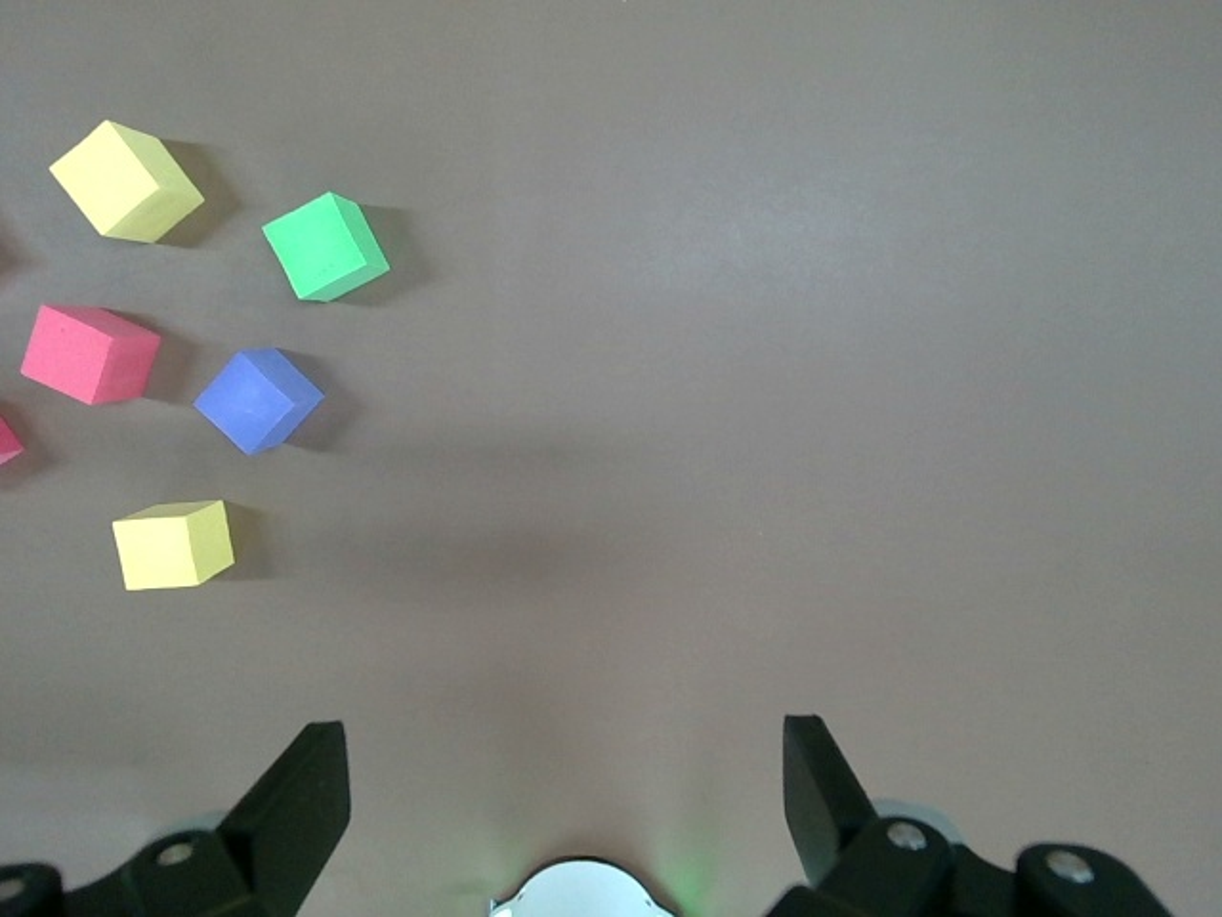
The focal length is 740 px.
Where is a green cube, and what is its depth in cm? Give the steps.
Pixel: (325, 243)
Edges: (285, 269), (368, 226)
Apparent size = sqrt((368 - 285)^2 + (269 - 226)^2) = 93 px
Real size ≈ 7.3 cm
Depth = focal length * real size / apparent size = 740 * 7.3 / 93 = 58.1 cm
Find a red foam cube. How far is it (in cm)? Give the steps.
Pixel: (90, 354)
Edges: (76, 398), (104, 310)
Apparent size = sqrt((104 - 76)^2 + (398 - 310)^2) = 92 px
Real size ≈ 7.8 cm
Depth = focal length * real size / apparent size = 740 * 7.8 / 92 = 62.7 cm
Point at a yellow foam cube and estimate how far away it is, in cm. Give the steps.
Pixel: (121, 172)
Edges: (87, 216), (167, 150)
Apparent size = sqrt((167 - 87)^2 + (216 - 150)^2) = 104 px
Real size ≈ 8.2 cm
Depth = focal length * real size / apparent size = 740 * 8.2 / 104 = 58.3 cm
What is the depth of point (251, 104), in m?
0.598
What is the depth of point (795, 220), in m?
0.605
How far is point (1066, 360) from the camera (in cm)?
62.0
